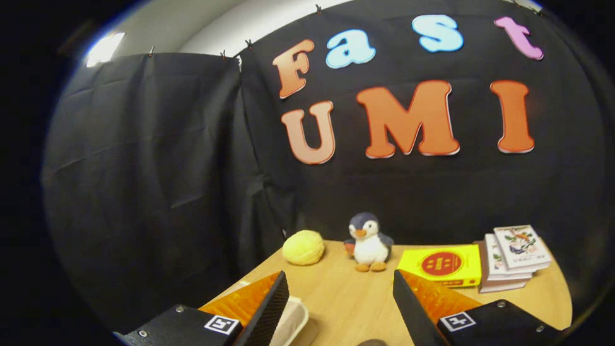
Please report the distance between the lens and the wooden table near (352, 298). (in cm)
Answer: Approximately 49.4 cm.
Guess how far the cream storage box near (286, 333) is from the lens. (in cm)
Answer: Approximately 27.8 cm.
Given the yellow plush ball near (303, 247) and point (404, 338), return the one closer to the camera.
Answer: Point (404, 338).
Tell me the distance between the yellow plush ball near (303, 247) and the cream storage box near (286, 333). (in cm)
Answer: Approximately 44.2 cm.
